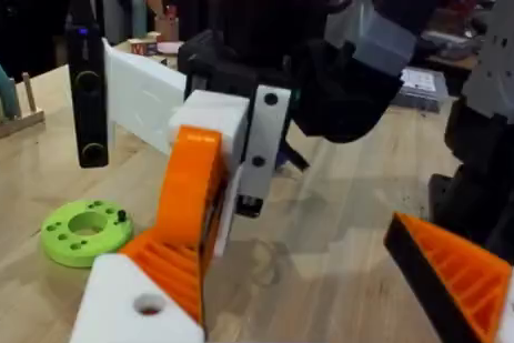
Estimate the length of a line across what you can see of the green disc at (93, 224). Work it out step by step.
Physical span ≈ 8.6 cm
Opposite edges: (48, 254), (120, 208)
Span in the image = sqrt((120 - 48)^2 + (254 - 208)^2) = 85 px
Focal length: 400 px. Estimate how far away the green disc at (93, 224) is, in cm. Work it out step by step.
Depth = focal length * physical span / span in the image = 400 * 8.6 / 85 = 40.5 cm
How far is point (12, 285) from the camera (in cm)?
36.2
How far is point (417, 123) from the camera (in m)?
0.717
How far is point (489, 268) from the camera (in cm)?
12.6
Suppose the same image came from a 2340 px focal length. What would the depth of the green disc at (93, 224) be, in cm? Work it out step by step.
Depth = focal length * physical span / span in the image = 2340 * 8.6 / 85 = 236.8 cm
